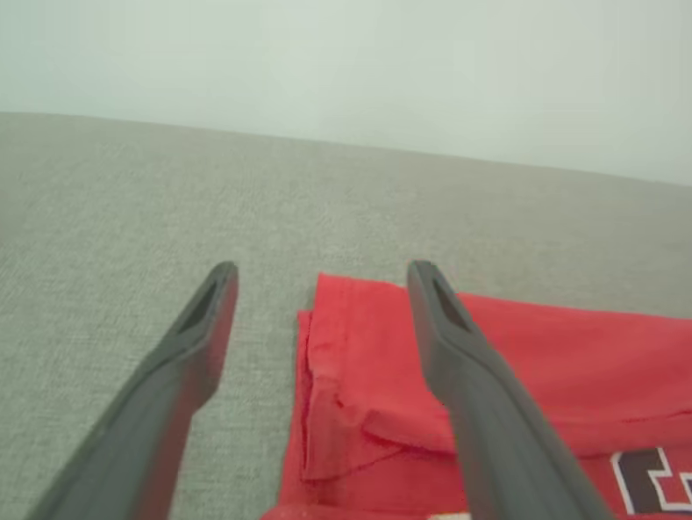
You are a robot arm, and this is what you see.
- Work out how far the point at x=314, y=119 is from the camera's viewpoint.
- Close to 21.8 in.
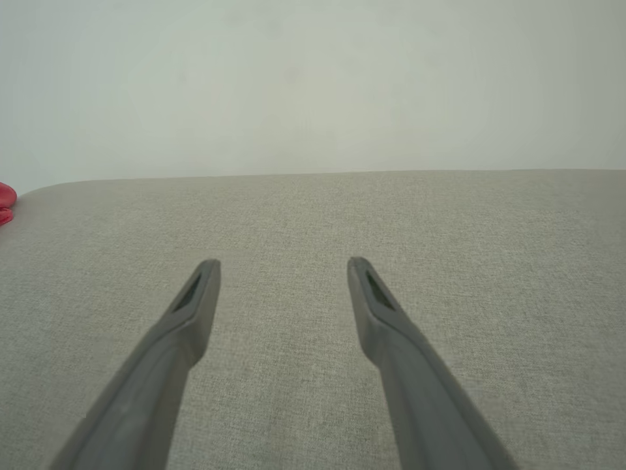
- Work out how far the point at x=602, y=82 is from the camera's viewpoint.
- Close to 18.8 in.
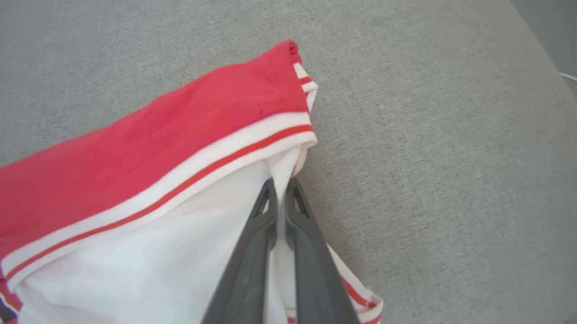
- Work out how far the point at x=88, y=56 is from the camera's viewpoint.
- Close to 6.3 in.
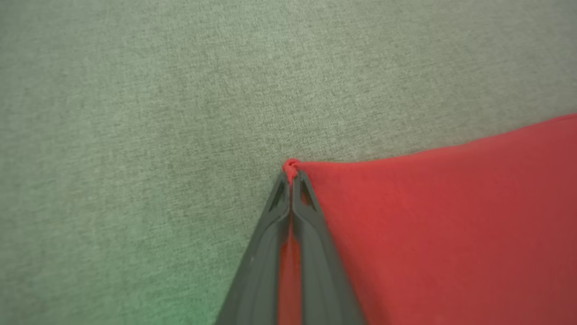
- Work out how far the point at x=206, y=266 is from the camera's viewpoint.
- Close to 3.4 in.
